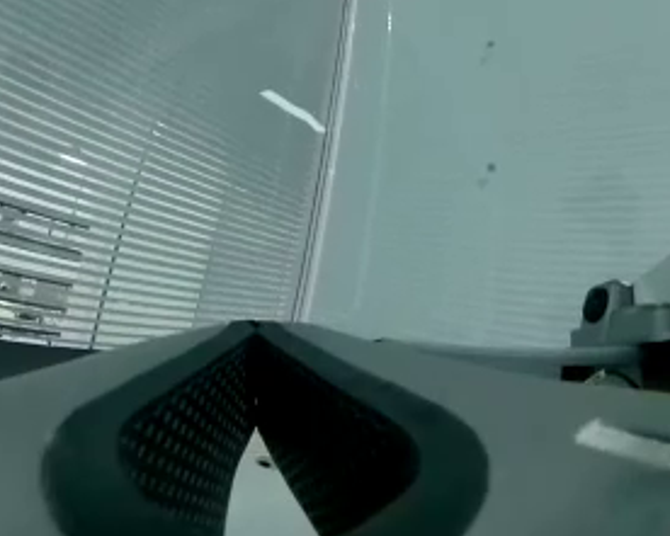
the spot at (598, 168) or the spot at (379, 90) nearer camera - the spot at (598, 168)
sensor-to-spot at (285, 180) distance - 1.04 metres
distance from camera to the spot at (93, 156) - 0.57 metres
